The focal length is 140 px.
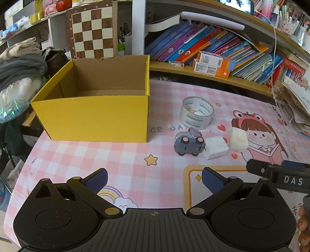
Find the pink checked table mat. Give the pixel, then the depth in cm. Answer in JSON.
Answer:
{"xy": [116, 155], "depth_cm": 28.1}

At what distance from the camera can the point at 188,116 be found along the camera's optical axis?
12.86 inches

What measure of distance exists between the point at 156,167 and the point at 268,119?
457 mm

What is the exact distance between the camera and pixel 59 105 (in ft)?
0.71

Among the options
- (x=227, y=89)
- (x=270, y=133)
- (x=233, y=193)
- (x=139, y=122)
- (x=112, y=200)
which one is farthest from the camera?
(x=227, y=89)

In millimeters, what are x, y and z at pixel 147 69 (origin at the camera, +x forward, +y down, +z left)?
(289, -139, 17)

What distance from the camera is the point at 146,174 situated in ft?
0.85

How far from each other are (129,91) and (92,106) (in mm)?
226

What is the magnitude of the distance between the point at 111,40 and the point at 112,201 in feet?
1.27

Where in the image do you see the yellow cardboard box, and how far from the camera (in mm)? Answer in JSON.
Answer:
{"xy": [93, 118], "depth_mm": 246}

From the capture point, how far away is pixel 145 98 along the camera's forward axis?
0.22m

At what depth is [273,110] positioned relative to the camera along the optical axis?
1.536 feet

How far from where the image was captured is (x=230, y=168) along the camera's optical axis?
0.28 metres

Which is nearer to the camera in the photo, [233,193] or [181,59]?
[233,193]

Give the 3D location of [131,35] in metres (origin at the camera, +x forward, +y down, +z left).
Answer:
(0.454, -0.377, 0.093)

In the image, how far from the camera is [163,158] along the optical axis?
0.28 m

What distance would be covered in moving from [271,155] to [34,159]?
60.9 centimetres

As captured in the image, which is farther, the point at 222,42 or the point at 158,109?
the point at 222,42

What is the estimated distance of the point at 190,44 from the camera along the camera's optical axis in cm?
46.9
